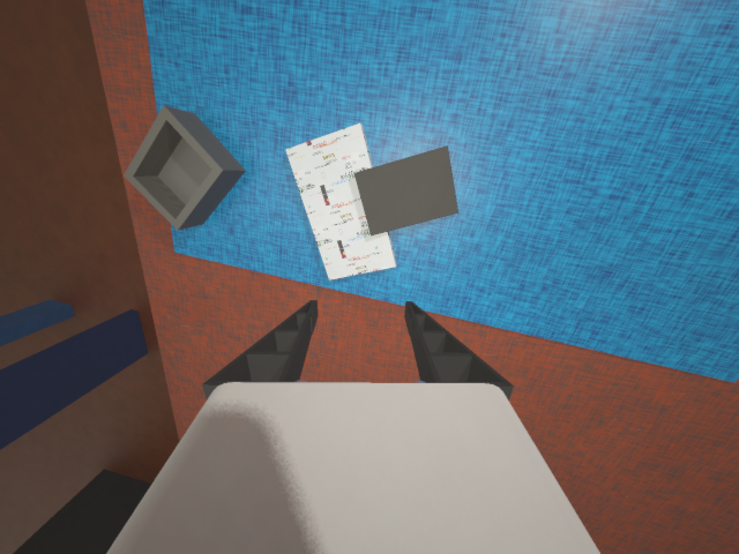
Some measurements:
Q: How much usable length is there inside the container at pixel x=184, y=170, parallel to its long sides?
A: 71 mm.
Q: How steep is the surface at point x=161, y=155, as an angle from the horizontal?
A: 90 degrees.
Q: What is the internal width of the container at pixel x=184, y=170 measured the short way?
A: 54 mm.
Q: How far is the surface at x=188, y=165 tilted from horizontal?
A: 0 degrees.
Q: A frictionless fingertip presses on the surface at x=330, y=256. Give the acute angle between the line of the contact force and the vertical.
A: 0 degrees.
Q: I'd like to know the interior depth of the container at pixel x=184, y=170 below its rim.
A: 27 mm.
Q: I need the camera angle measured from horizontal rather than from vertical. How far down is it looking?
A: 67 degrees.
